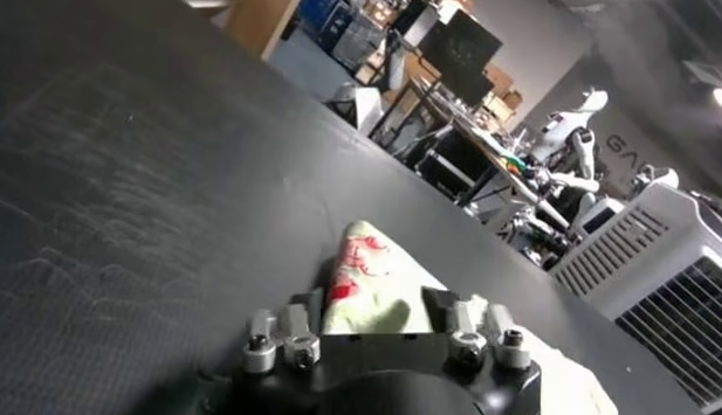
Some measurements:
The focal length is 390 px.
The spot at [224, 34] has a depth from the camera of 0.5 m.
The spot at [568, 69] has a depth from the camera of 7.2 m.
The spot at [673, 55] has a depth from the camera of 6.4 m.
The spot at [602, 264] has a depth from the camera of 1.4 m.
